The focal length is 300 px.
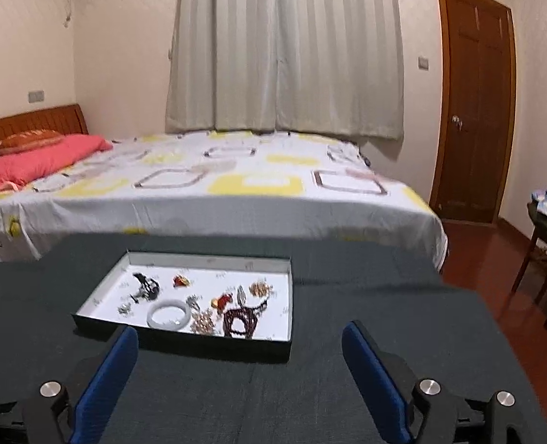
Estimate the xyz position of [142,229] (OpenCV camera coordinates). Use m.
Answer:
(-0.356, 0.015, 0.761)

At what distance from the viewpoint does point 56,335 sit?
35.3 centimetres

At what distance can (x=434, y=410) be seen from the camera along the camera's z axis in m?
0.062

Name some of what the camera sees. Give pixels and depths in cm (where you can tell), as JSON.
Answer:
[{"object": "dark beaded string", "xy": [241, 319]}, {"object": "dark cloth-covered table", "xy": [251, 418], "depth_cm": 27.6}, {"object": "pale bangle", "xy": [169, 313]}, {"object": "wooden door", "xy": [474, 102], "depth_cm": 186.1}, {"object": "white floor", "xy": [288, 307]}]

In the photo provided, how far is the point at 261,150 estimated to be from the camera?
4.610 ft

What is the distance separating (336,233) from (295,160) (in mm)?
539

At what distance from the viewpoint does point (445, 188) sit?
2.165 metres

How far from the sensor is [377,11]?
1.628 metres

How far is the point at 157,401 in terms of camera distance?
28.5 cm

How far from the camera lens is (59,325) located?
1.225ft

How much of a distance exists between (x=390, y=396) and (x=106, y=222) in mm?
868

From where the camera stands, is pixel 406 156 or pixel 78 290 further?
pixel 406 156

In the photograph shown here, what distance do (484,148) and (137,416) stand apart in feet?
9.045

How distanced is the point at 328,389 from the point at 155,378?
218 millimetres

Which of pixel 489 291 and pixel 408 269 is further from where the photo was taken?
pixel 489 291

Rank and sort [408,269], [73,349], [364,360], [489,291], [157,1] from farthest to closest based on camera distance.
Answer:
[157,1] → [489,291] → [408,269] → [73,349] → [364,360]

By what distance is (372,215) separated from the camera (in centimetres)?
72.5

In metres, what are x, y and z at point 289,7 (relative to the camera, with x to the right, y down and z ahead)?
(0.154, -1.466, 1.642)
